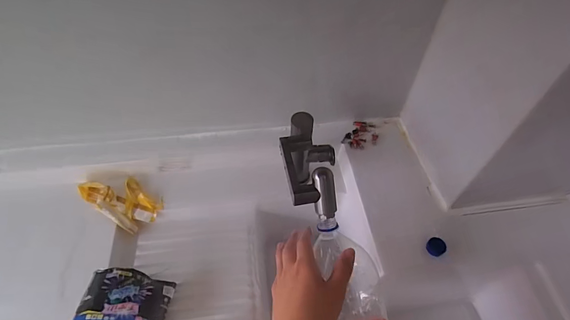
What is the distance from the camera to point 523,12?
16.19 inches

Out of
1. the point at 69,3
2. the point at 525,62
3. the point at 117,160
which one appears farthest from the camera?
the point at 117,160

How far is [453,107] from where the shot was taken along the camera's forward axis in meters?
0.559

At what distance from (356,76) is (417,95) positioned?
12.8cm

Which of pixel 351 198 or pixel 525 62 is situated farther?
pixel 351 198

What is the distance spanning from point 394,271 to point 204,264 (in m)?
0.332

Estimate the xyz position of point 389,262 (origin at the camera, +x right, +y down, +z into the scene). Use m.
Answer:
(0.174, 0.171, 0.567)

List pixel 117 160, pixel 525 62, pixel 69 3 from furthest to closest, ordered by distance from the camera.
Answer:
pixel 117 160, pixel 69 3, pixel 525 62

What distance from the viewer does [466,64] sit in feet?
1.692

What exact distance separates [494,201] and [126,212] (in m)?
0.683

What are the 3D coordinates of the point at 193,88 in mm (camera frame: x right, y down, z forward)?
(-183, -144, 682)

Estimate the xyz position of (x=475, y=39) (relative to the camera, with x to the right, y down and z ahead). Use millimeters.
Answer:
(275, -175, 491)

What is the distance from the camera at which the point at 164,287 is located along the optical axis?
559 millimetres

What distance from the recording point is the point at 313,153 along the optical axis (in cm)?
63.9

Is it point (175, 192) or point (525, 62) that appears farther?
point (175, 192)

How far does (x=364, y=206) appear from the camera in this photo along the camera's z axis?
61.8 cm

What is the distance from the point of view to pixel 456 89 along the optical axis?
0.546 metres

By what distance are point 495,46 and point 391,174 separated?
0.275m

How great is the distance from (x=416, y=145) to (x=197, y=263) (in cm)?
47.6

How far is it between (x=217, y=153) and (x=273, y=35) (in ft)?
0.864

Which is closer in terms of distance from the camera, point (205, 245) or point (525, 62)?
point (525, 62)

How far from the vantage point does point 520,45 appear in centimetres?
41.9

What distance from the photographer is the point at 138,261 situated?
2.010 feet
